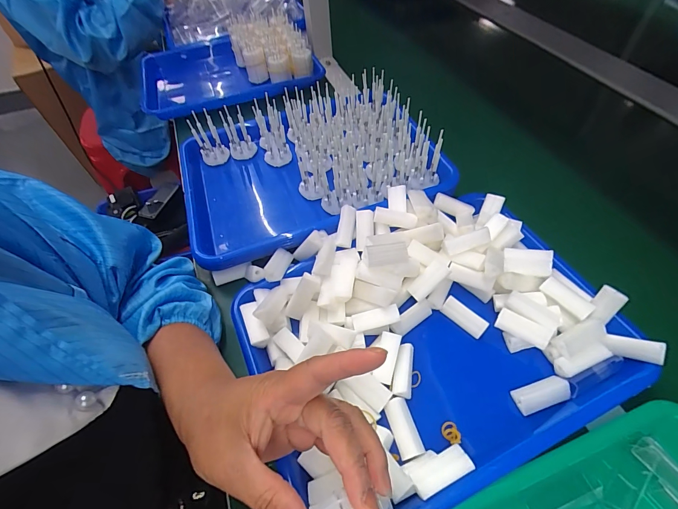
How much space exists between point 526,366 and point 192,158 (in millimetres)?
488

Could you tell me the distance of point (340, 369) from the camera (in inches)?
6.93

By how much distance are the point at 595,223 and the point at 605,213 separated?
0.186 ft

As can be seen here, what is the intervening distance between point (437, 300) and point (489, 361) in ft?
0.241

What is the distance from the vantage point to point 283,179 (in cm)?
47.0

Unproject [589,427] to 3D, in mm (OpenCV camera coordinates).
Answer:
(198, 137, 269)

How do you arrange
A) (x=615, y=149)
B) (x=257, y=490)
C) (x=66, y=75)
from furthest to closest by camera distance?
1. (x=615, y=149)
2. (x=66, y=75)
3. (x=257, y=490)

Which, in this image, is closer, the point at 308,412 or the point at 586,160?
the point at 308,412

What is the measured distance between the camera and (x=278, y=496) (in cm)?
18.1

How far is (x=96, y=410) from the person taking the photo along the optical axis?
0.620 feet

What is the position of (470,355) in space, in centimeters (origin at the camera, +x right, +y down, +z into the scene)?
(12.8, 9.8, 33.1)

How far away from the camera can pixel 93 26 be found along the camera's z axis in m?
0.707

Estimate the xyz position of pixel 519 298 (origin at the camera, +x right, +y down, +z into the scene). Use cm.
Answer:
(17.1, 4.1, 32.2)

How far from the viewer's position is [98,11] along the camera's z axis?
71.6 cm

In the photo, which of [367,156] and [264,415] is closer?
[264,415]

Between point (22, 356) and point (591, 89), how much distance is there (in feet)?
4.143

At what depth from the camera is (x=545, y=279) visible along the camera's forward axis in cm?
33.2

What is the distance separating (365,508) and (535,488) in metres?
0.170

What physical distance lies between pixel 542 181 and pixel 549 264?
112.7 cm

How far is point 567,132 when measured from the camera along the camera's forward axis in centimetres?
111.8

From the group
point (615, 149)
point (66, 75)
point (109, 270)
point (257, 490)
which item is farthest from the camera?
point (615, 149)

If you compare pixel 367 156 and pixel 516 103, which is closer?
pixel 367 156

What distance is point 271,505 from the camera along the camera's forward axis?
0.180 meters
